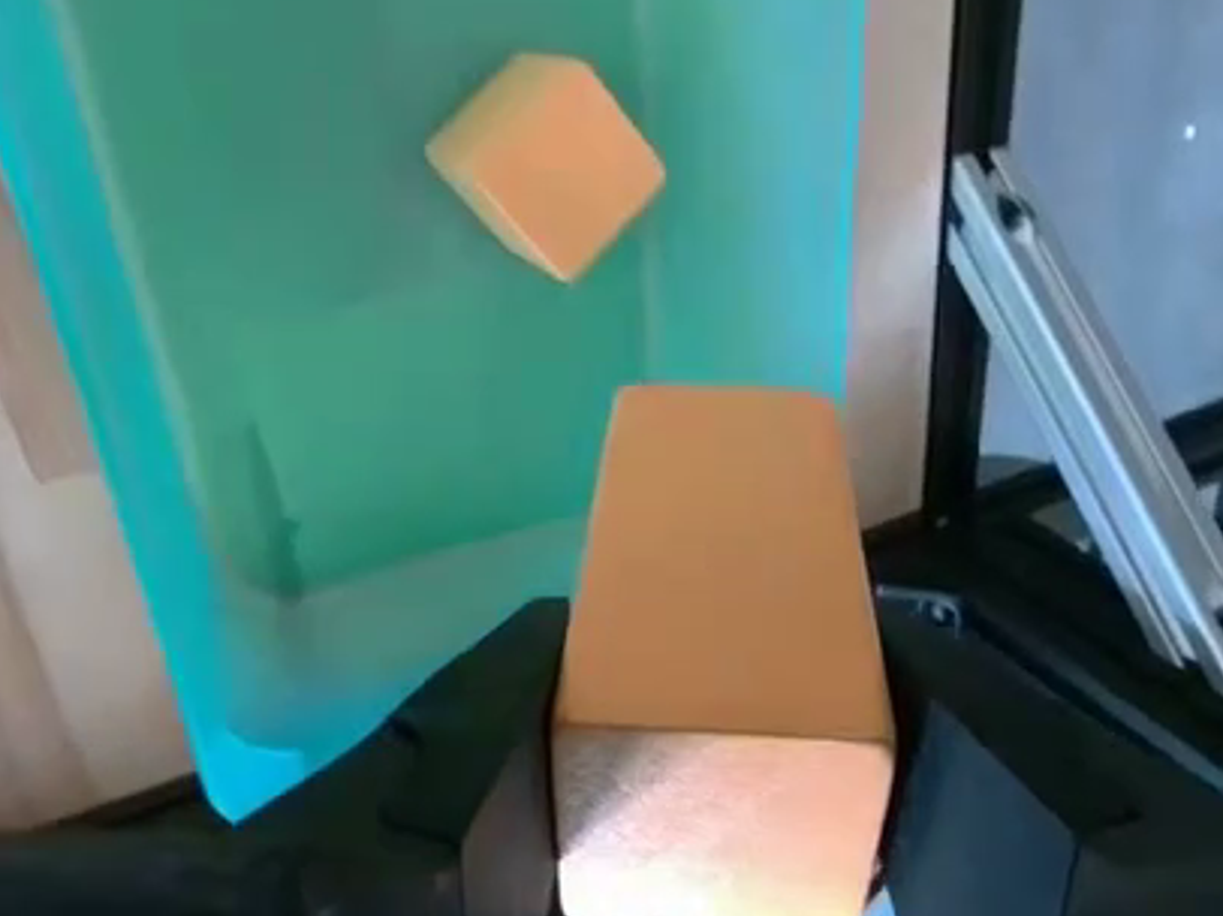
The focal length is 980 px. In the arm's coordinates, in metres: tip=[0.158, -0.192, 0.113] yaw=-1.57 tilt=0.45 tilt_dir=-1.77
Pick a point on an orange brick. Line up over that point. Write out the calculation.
Orange brick: at (715, 580)
Spot straight below the gripper: (419, 340)
Offset right in the picture ≈ -0.005 m (measured parallel to the ground, though from here the point appears right of the landing spot)
Offset up in the picture ≈ 0.014 m (measured parallel to the ground, though from here the point appears below the landing spot)
Picture right, in the arm's axes = (cos(yaw), sin(yaw)) = (cos(-1.57), sin(-1.57)) = (0.001, -1.000)
Picture up, in the arm's axes = (-sin(yaw), cos(yaw)) = (1.000, 0.001)
Move = offset right × picture right + offset up × picture up = -0.005 × (0.001, -1.000) + 0.014 × (1.000, 0.001) = (0.014, 0.005) m
Target = tip + move = (0.158, -0.192) + (0.014, 0.005) = (0.172, -0.187) m
Length of the move = √(0.014² + 0.005²) = 0.015 m
Already lined up (within 0.02 m)? 0.015 < 0.02, so yes
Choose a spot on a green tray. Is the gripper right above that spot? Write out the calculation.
Green tray: at (347, 287)
Spot straight below the gripper: (419, 340)
Offset right in the picture ≈ -0.014 m
Offset up in the picture ≈ 0.014 m
Picture right, in the arm's axes = (cos(yaw), sin(yaw)) = (cos(-1.57), sin(-1.57)) = (0.001, -1.000)
Picture up, in the arm's axes = (-sin(yaw), cos(yaw)) = (1.000, 0.001)
Move = offset right × picture right + offset up × picture up = -0.014 × (0.001, -1.000) + 0.014 × (1.000, 0.001) = (0.014, 0.014) m
Target = tip + move = (0.158, -0.192) + (0.014, 0.014) = (0.172, -0.178) m
Length of the move = √(0.014² + 0.014²) = 0.01980 m
Lined up (within 0.02 m)? 0.01980 < 0.02, so yes
